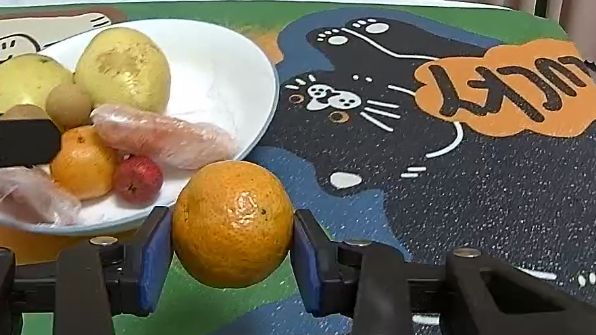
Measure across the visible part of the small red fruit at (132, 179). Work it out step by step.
True span ≈ 2.6 cm
Edges: (114, 175), (161, 187)
Apparent span = √((161 - 114)² + (187 - 175)²) = 49 px
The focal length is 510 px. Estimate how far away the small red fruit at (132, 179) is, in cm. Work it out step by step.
Depth = focal length · true span / apparent span = 510 · 2.6 / 49 = 27.1 cm
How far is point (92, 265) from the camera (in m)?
0.087
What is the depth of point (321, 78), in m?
0.358
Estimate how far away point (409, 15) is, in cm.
42.2
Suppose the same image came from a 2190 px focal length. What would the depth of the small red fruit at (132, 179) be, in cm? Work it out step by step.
Depth = focal length · true span / apparent span = 2190 · 2.6 / 49 = 116.2 cm
